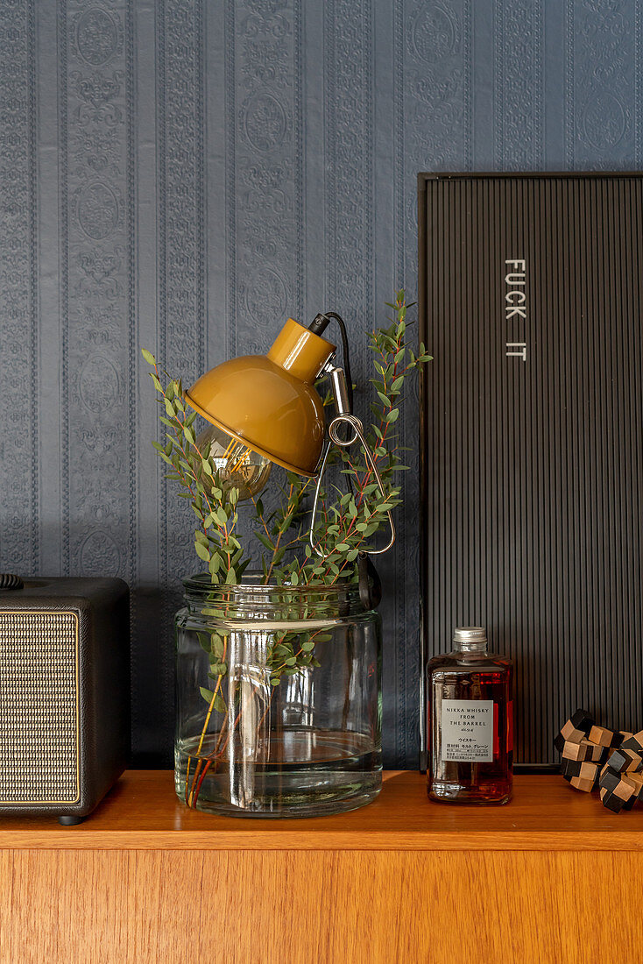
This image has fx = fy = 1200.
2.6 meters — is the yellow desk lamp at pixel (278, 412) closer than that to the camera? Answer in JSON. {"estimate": true}
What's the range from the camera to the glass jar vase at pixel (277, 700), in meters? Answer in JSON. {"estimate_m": 1.084}
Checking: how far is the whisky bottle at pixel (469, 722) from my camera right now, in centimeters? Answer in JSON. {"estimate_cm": 109.2}
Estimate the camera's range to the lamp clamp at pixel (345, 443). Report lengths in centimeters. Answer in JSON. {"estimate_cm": 109.0}
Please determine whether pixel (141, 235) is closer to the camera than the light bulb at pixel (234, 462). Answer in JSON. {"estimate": false}
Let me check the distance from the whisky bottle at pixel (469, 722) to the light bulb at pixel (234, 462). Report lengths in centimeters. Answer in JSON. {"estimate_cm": 32.1}
